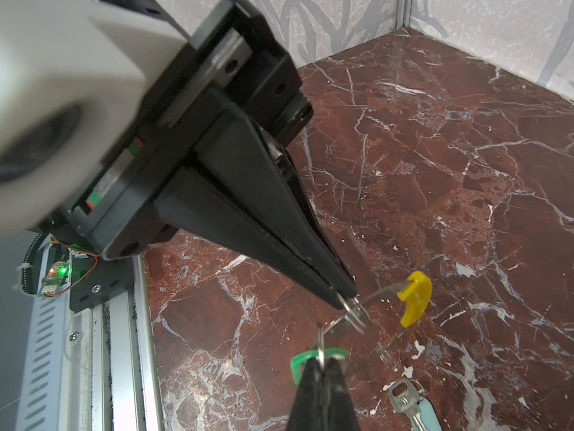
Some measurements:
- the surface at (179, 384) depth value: 30.2 cm
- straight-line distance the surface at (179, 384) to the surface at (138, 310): 10.6 cm
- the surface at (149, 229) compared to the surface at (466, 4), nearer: the surface at (149, 229)
